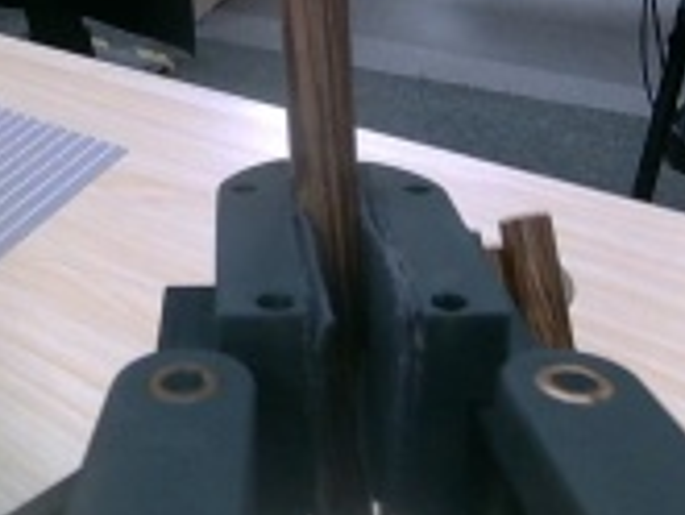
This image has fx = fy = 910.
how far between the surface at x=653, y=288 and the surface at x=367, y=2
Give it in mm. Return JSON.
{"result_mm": 1749}
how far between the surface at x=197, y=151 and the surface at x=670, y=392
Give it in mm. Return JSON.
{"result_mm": 288}
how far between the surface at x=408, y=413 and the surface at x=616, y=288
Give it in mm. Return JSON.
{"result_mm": 371}
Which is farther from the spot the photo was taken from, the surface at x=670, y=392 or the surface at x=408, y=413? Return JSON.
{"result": "surface at x=670, y=392"}
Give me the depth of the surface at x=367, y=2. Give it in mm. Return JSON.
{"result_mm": 2070}
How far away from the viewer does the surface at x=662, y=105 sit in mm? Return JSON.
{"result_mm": 977}
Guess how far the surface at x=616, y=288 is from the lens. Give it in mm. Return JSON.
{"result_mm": 434}
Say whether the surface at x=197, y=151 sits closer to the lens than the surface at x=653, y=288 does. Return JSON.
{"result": false}
